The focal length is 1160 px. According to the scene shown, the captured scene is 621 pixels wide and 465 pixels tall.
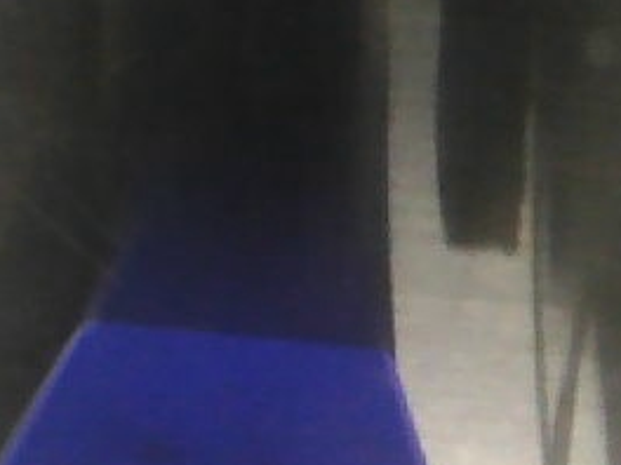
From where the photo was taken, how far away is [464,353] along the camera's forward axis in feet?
0.51

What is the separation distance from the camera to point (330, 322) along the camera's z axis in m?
0.15

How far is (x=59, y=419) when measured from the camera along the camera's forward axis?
11.8 cm

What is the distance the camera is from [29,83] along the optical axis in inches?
5.81

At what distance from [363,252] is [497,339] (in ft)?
0.07

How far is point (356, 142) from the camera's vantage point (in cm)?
14.9

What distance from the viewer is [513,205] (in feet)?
0.49

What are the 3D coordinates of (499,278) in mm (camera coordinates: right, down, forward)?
(24, 6, 152)

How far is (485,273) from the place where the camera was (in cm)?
15.2

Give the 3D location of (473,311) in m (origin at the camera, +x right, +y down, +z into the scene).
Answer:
(0.021, 0.010, 0.153)

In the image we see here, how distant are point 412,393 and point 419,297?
0.52 inches

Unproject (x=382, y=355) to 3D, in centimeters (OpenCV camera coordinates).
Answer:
(0.9, 1.6, 15.4)

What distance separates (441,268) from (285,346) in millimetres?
23

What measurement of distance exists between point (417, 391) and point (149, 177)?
4.5cm

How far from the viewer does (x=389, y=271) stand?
15.2 centimetres

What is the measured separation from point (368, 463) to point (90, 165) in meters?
0.06

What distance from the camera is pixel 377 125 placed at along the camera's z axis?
149 mm
